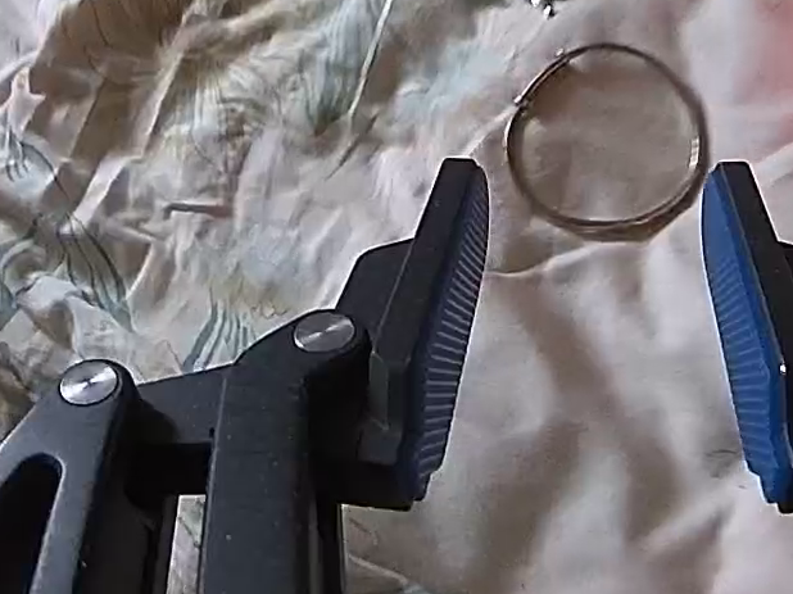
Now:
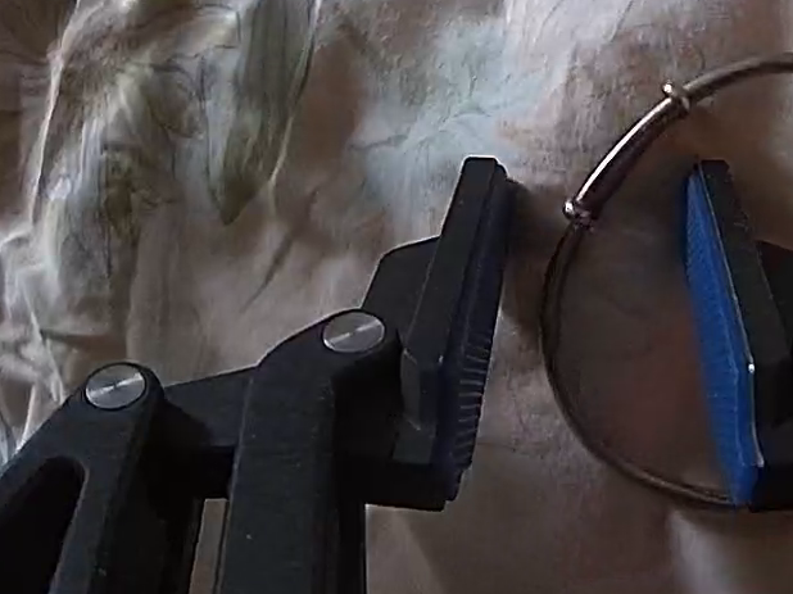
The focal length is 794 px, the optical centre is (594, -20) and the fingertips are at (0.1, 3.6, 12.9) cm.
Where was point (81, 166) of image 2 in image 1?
[198, 113]
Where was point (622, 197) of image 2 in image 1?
[538, 99]
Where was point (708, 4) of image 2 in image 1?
[575, 24]
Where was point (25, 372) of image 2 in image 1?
[144, 238]
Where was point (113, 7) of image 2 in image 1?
[220, 25]
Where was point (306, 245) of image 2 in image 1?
[366, 144]
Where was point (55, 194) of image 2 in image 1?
[171, 132]
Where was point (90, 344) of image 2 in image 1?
[211, 210]
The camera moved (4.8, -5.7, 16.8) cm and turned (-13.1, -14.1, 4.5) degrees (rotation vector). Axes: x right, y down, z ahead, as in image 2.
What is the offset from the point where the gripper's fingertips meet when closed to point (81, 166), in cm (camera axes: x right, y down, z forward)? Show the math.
Same point in image 1: (198, 113)
Lens distortion: too large to triangulate
Depth by eye ≈ 16.8 cm
Right of the camera ≈ -13.1 cm
Down from the camera ≈ 4.7 cm
Offset = (right, down, depth) − fingertips = (-13.1, 4.7, 16.8) − (0.1, 3.6, 12.9) = (-13.2, 1.1, 3.9) cm
Between the fingers? no
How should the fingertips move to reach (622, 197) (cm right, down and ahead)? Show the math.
Same point in image 1: (538, 99)
Lens distortion: small
Without the rotation = (538, 99) rotated by (13.1, 14.1, -4.5) degrees = (738, -88)
Parallax in y = -88 − 197 = -285 px
Pixels from centre = -88 − (-20) = -68 px
Depth = (focal length × move down − pixels from centre × move ahead) / parallax = (794 × (-5.7) − (-68) × 16.8) / (-285) = (-4525.8 − (-1142.4)) / (-285) = -3383.4 / (-285) = 11.9 cm
Right of the camera = (x − centre x) × depth / focal length = (622 − 594) × 11.9 / 794 = 0.4 cm
Down from the camera = (y − centre y) × depth / focal length = (197 − (-20)) × 11.9 / 794 = 3.3 cm
Offset = (right, down, depth) − fingertips = (0.4, 3.3, 11.9) − (0.1, 3.6, 12.9) = (0.3, -0.3, -1.0) cm
Between the fingers? yes
